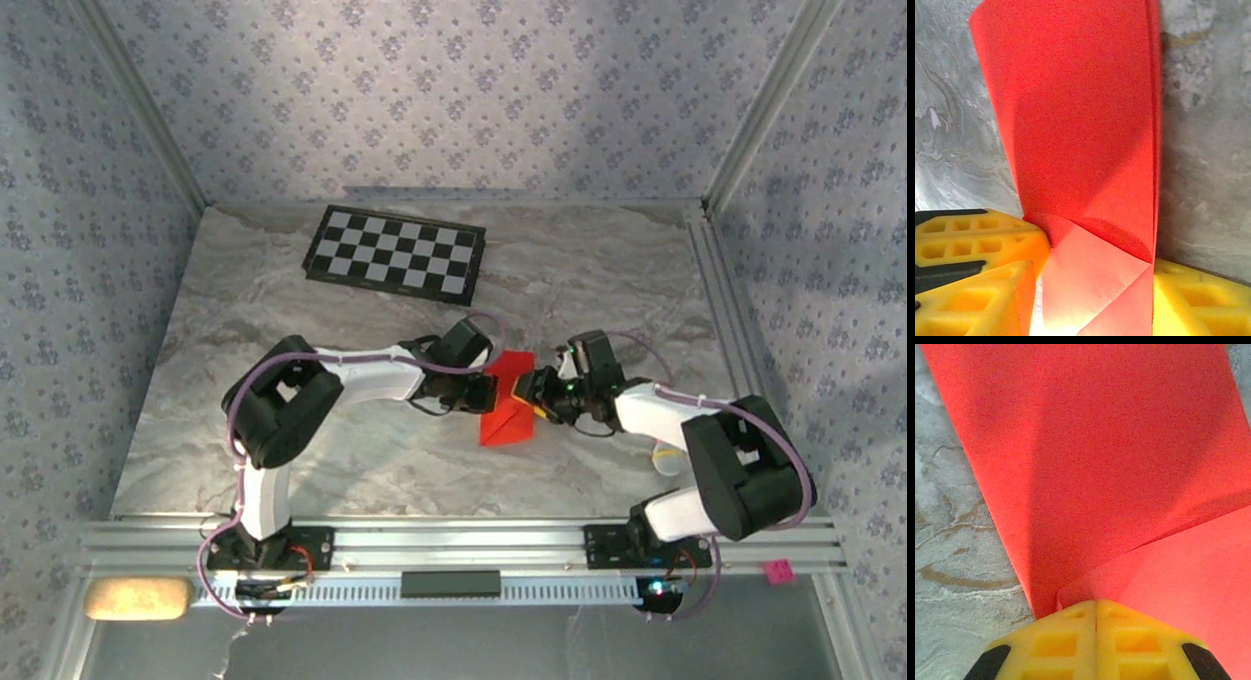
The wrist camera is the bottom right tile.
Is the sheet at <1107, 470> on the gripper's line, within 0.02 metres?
No
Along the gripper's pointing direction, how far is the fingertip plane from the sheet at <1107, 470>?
1.5 centimetres
